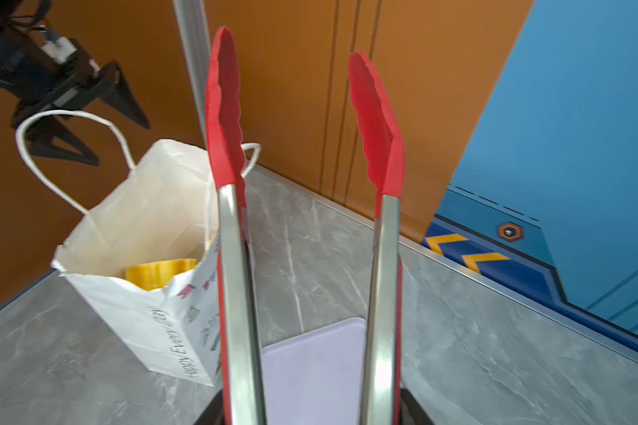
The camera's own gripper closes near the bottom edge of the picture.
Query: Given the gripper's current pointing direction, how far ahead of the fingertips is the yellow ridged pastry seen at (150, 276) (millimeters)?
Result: ~272 mm
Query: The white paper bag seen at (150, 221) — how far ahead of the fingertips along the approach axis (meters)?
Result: ~0.340 m
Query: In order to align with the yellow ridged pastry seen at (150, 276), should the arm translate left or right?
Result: left
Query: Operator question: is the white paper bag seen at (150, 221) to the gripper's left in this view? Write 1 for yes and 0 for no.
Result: 1
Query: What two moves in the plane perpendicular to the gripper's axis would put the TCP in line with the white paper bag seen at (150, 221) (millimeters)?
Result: left 240 mm / down 102 mm
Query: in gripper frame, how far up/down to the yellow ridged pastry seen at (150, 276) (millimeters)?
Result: down 144 mm
